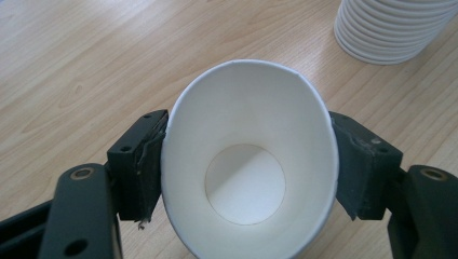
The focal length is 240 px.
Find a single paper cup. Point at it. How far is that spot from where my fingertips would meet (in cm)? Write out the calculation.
Where the fingertips would meet: pixel (249, 133), depth ≈ 11.2 cm
Single paper cup: pixel (248, 166), depth ≈ 14.3 cm
Forward = object depth − fingertip depth = 14.3 − 11.2 = 3.1 cm
Right of the fingertips ≈ 0.2 cm
Down from the fingertips ≈ 2.1 cm
Total distance = √(forward² + right² + down²) = √(3.1² + 0.2² + 2.1²) = 3.7 cm
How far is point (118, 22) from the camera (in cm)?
25.0
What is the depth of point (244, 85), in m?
0.101
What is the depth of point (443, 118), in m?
0.164
